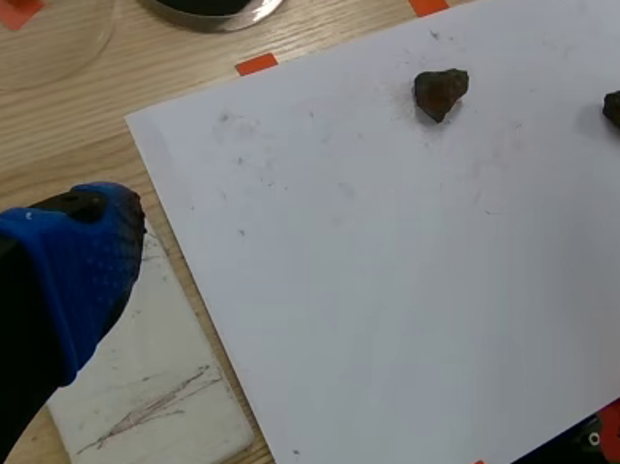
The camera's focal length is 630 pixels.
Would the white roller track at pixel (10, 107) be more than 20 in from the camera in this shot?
I'd need a view that shows the white roller track, and this one doesn't.

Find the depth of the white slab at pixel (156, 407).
about 9.5 in

